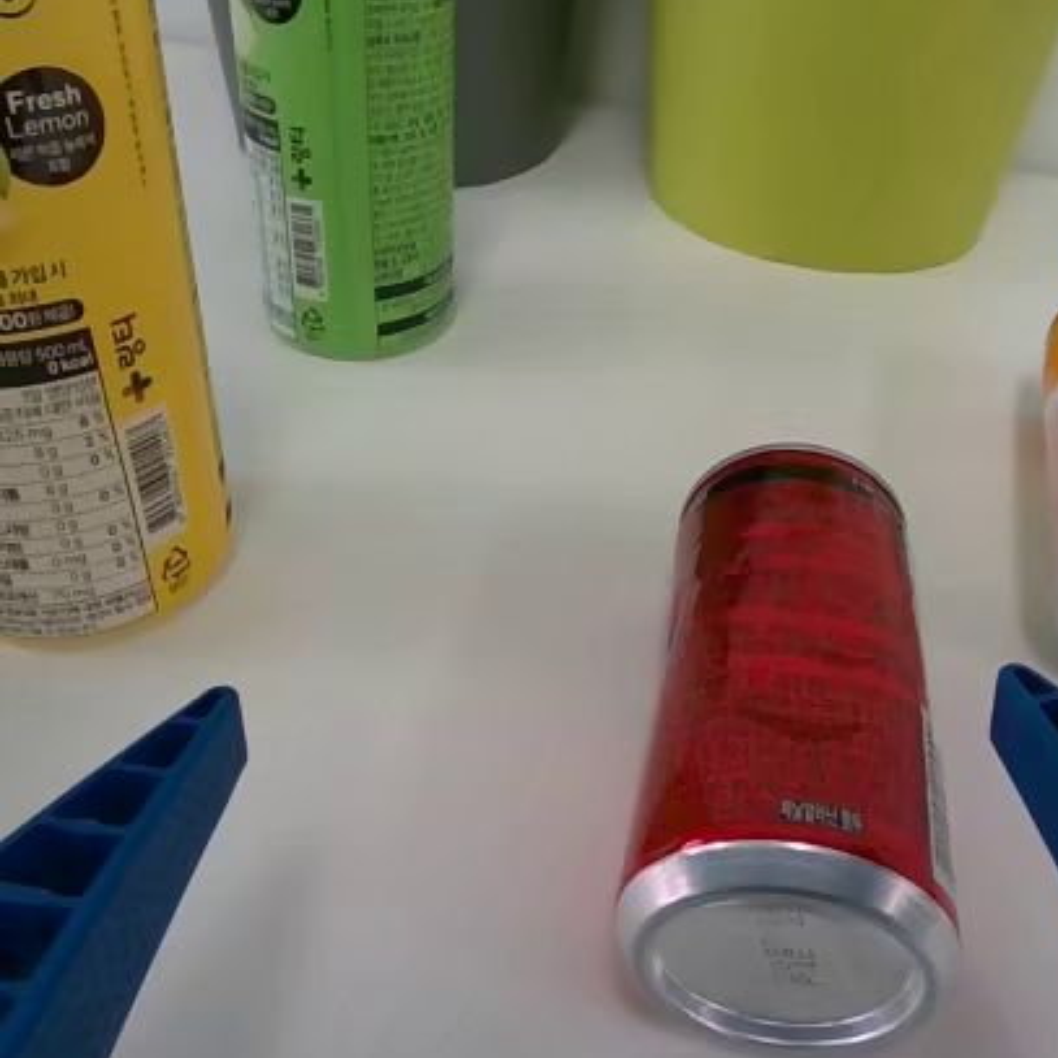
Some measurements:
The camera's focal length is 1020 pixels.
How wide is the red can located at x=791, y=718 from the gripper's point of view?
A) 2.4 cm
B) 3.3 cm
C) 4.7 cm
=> C) 4.7 cm
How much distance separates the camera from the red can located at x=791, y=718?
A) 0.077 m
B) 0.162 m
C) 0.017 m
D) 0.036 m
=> B) 0.162 m
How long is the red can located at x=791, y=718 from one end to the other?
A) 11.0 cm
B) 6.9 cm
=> A) 11.0 cm
